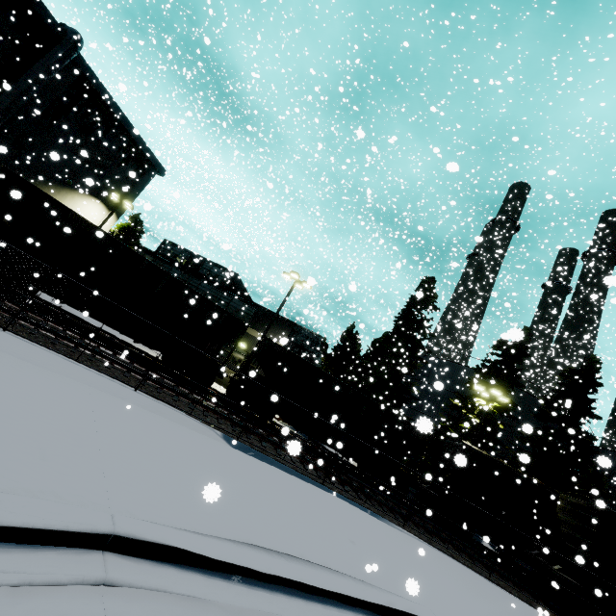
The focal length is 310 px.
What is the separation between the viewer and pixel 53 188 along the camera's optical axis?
1009 inches

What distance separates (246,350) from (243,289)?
36.0ft

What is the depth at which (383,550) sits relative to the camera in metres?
8.33

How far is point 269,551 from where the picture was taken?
4.99 meters

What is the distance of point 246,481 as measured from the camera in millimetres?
7480

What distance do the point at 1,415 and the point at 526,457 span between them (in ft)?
28.2

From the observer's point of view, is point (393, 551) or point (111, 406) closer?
point (111, 406)

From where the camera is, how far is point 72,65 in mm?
23016

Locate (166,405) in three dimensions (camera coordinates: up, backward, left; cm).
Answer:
(-338, -1067, 492)

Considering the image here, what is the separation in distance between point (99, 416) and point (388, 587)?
22.5ft

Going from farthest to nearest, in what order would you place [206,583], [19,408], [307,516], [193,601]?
[307,516] > [19,408] > [206,583] > [193,601]

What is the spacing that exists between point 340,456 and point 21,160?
108ft

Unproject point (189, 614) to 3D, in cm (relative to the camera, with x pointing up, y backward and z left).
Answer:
(-339, -341, 131)

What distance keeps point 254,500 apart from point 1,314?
985cm

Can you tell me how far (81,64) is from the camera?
2305cm

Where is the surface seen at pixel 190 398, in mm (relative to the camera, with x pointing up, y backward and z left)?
(-3585, -12141, 4648)

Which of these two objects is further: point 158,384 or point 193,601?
point 158,384

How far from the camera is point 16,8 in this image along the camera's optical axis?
1978 cm

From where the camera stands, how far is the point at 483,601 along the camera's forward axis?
8.97 m

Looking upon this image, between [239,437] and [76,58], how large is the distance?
29.5 meters

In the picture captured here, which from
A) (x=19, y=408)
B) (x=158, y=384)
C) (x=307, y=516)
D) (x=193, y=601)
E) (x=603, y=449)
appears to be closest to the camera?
(x=193, y=601)

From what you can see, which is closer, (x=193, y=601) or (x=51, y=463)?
(x=193, y=601)

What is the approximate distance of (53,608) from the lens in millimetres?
2697
